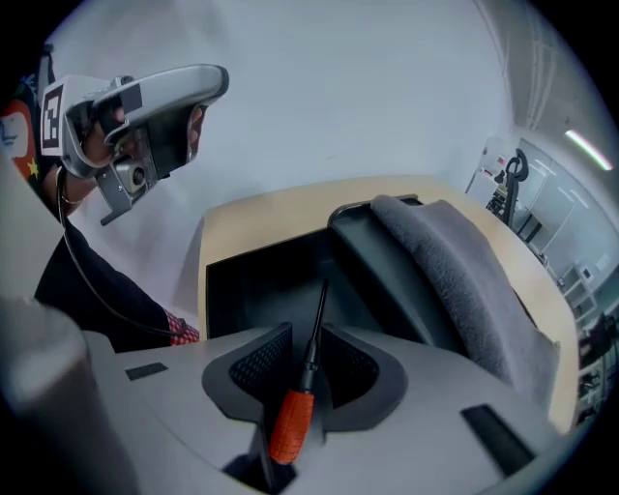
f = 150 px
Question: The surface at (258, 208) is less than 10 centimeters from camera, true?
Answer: no

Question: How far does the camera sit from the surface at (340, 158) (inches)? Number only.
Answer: 15.5

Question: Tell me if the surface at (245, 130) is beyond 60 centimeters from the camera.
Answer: no

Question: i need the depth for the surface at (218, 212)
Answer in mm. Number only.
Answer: 302

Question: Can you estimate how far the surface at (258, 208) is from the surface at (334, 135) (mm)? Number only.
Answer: 289

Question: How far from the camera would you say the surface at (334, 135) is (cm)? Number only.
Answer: 34.0

